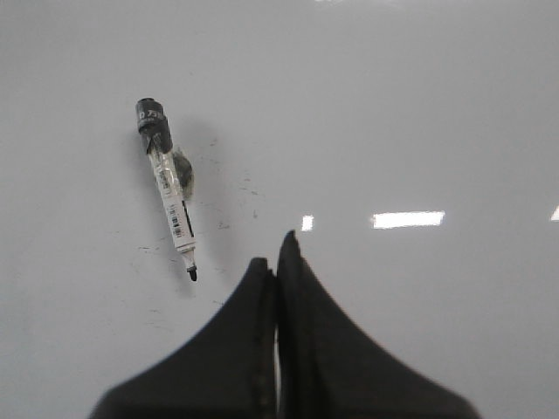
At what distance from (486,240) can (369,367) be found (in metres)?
0.277

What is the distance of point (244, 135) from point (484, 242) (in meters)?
0.191

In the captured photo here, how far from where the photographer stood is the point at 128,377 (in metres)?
0.297

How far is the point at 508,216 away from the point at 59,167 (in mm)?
334

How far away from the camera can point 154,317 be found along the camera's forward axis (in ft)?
0.999

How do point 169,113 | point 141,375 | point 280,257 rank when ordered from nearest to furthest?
point 141,375 < point 280,257 < point 169,113

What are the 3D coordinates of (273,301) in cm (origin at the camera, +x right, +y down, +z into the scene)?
(-0.2, 2.9, 11.0)

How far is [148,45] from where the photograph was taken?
34.1 cm

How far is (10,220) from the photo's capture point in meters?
0.319

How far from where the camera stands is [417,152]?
1.068 ft

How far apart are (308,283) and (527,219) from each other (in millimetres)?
275

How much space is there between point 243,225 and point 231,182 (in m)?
0.034

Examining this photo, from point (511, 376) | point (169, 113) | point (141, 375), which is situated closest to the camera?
point (141, 375)

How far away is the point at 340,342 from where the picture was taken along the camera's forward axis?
0.245 feet

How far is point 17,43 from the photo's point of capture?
0.344 meters

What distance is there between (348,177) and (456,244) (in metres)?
0.090

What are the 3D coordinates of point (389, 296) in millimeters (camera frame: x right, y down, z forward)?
(76, 75, 302)

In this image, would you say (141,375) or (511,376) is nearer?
(141,375)

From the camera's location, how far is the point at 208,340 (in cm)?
7.4

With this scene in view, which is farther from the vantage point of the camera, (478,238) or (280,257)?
(478,238)

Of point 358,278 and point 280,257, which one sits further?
point 358,278

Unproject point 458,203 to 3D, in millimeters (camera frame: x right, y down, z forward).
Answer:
(131, 10, 317)

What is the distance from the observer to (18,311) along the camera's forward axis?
0.306 meters
